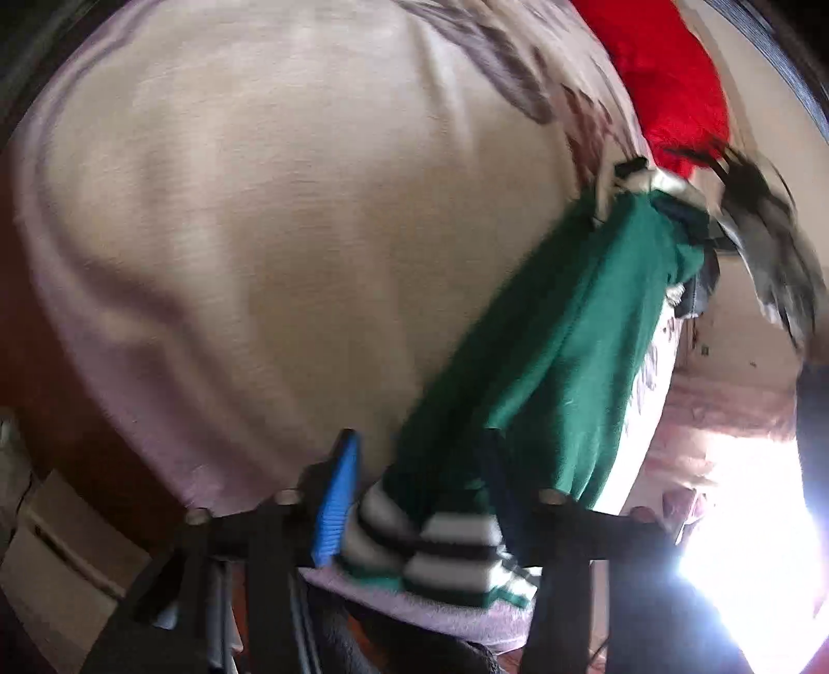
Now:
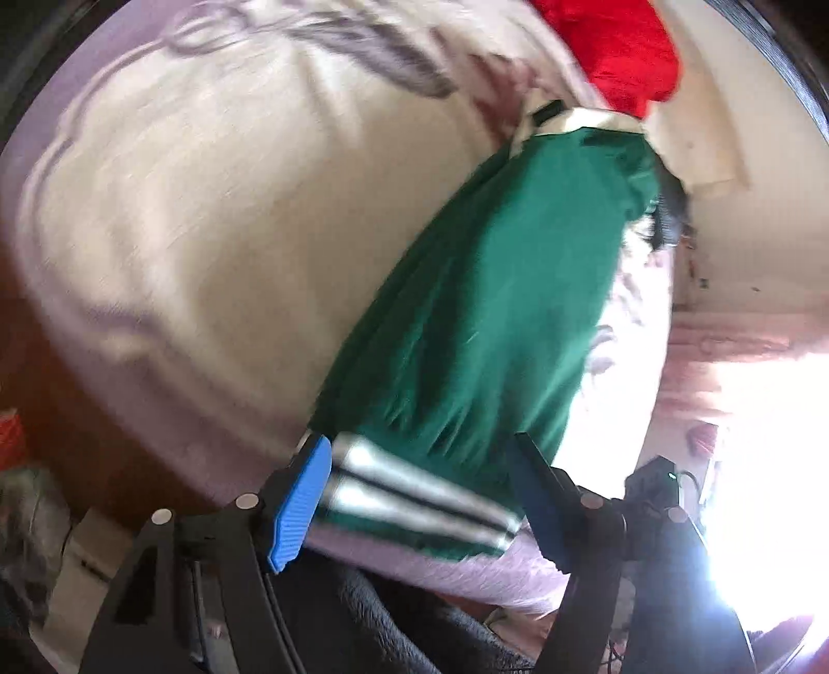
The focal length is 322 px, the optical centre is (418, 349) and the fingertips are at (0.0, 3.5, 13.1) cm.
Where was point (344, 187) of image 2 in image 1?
[445, 192]
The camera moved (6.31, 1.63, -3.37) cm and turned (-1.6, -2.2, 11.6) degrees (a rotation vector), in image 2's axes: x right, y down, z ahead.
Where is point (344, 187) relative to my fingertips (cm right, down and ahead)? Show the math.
In image 1: (445, 192)
Lens distortion: too large to triangulate
Depth: about 23.7 cm
Right of the camera: about -6.1 cm
Down from the camera: about -13.4 cm
From the fingertips = (right, down, depth) - fingertips = (-6.1, -13.4, 23.7) - (0.0, 3.5, 13.1) = (-6.1, -16.9, 10.6) cm
If I closed now, would that point be between the fingertips? no
